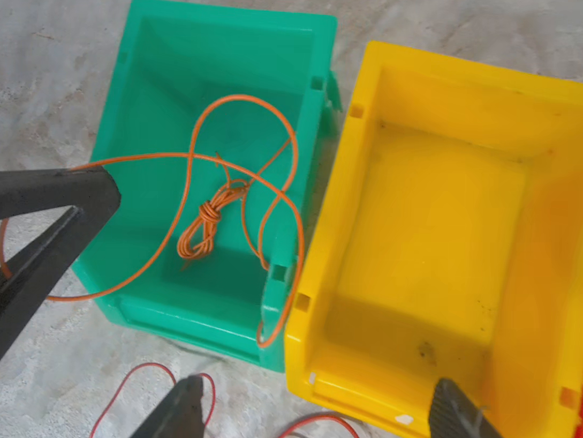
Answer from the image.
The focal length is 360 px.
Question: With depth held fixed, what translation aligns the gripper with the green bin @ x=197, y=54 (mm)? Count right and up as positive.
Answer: -78, +55

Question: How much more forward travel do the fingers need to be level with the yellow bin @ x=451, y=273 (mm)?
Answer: 120

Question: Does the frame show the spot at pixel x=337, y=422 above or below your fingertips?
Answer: below

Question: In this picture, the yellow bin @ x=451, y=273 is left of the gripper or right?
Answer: right

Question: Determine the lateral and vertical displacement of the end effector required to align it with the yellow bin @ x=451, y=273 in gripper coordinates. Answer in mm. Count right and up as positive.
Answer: +87, -60

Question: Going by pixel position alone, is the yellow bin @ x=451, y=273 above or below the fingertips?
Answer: above

